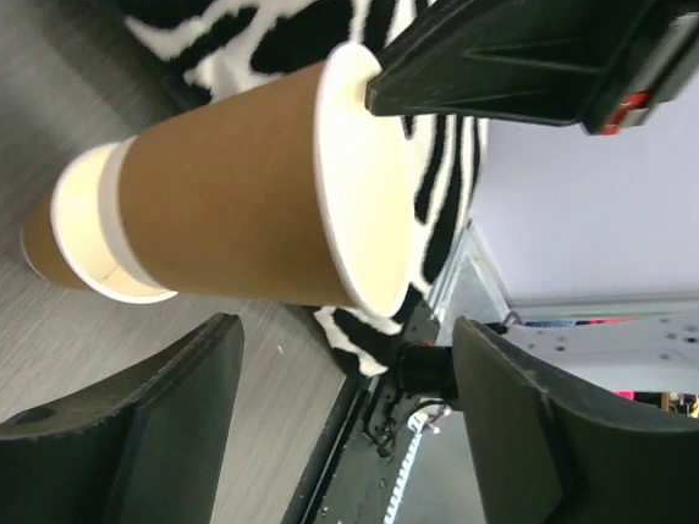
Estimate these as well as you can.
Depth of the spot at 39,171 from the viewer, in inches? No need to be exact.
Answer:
~12 in
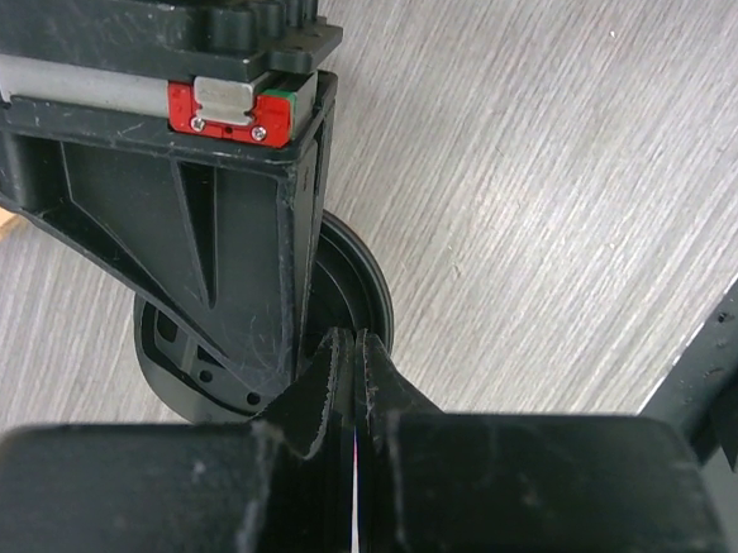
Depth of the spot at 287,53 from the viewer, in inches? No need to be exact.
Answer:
~3 in
